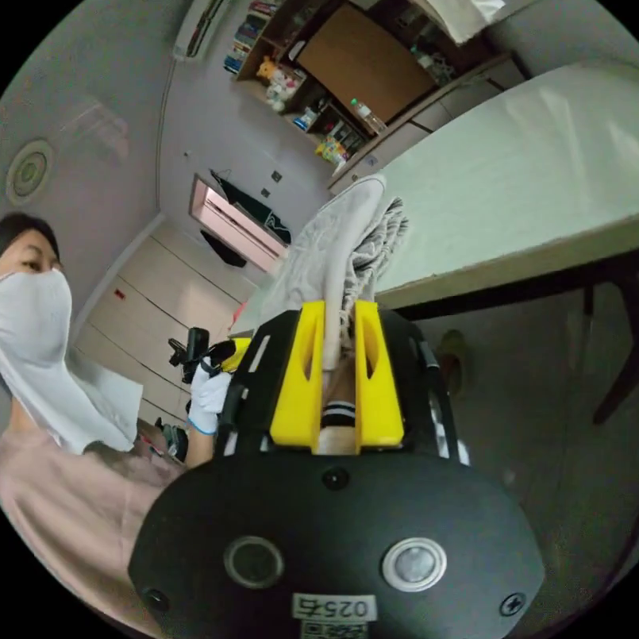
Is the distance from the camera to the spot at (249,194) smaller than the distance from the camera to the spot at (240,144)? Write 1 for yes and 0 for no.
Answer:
0
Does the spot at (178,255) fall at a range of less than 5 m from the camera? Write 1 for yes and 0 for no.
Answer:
1
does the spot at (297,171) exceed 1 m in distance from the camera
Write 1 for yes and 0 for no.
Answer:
1
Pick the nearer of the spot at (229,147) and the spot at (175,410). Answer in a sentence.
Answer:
The spot at (229,147) is nearer.
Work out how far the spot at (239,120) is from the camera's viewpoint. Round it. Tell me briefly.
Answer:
About 1.7 m from the camera.
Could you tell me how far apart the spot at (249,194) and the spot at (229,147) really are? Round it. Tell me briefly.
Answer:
About 0.7 m.
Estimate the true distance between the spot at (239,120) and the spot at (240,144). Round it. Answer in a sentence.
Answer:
I get 0.3 m.
